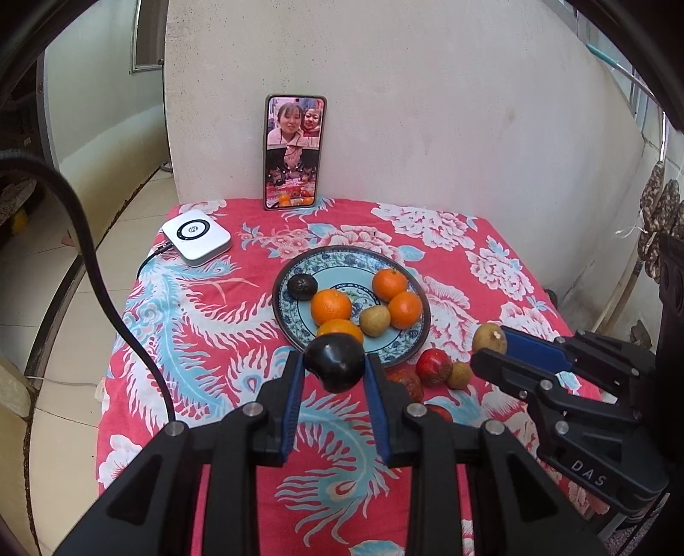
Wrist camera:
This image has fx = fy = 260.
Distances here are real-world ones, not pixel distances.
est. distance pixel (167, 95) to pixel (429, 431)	0.403 m.
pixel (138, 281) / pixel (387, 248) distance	0.302 m.
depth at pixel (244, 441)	0.063 m.
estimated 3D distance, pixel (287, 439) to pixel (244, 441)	0.015 m.
